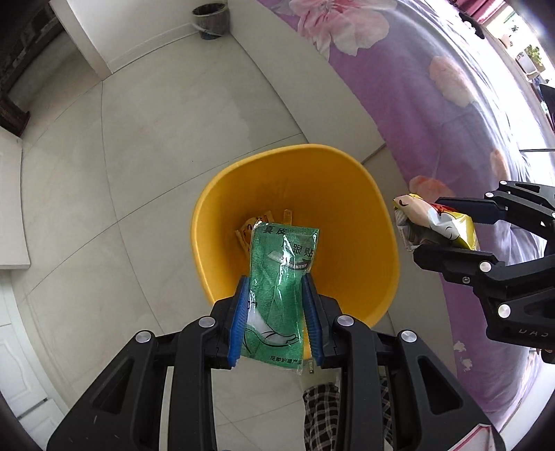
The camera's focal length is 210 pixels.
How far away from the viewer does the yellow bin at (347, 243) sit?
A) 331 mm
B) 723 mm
A
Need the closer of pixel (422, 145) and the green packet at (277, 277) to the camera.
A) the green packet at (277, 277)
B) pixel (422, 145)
A
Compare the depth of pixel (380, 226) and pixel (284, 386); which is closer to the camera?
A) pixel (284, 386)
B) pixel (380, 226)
B
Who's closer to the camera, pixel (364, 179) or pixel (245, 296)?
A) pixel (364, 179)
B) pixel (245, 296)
B
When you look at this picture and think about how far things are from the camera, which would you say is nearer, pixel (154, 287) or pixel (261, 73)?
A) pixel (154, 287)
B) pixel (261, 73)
A
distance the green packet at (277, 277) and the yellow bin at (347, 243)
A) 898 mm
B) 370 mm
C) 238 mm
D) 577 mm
C
